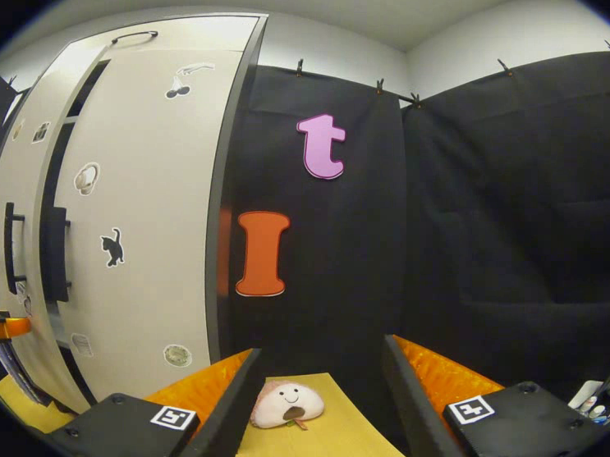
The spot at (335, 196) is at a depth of 0.924 m.
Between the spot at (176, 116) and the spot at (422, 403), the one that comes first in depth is the spot at (422, 403).
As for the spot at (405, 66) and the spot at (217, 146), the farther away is the spot at (405, 66).
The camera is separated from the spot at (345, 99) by 0.976 m.
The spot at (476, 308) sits 0.683 m from the camera.
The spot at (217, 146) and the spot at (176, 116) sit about 0.093 m from each other.
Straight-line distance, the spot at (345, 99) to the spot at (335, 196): 0.497 m.
